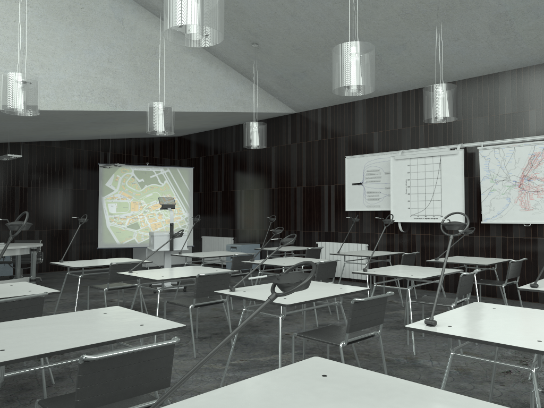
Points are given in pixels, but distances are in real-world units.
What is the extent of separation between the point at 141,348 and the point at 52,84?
530cm

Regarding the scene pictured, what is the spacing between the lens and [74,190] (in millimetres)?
10210

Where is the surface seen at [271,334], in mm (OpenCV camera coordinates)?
(-3, 1299, 4675)

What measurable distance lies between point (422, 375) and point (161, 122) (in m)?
4.16

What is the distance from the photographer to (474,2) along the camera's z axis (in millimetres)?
5622

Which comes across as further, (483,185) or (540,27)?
(483,185)

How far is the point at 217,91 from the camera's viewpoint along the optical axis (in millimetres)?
7994

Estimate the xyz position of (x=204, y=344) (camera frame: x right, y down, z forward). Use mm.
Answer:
(-622, 1291, 4328)

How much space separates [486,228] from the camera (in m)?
6.83

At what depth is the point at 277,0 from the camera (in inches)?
249

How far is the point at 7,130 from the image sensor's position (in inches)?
295

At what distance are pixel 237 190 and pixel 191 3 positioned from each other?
26.2 ft

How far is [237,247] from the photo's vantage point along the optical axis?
9.72 meters

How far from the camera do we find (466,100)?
711 cm

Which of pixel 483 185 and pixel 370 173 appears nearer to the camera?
pixel 483 185

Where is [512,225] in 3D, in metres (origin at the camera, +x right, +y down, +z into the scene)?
(3.37, 0.30, 6.59)

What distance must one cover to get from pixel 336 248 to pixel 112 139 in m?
5.86

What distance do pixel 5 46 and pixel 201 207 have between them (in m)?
6.36

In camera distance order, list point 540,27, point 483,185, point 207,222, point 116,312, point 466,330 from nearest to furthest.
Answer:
point 466,330 → point 116,312 → point 540,27 → point 483,185 → point 207,222

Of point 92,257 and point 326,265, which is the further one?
point 92,257

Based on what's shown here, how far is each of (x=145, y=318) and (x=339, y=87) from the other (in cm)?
272

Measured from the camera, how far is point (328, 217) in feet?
28.9

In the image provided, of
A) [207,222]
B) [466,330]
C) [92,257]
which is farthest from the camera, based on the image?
[207,222]
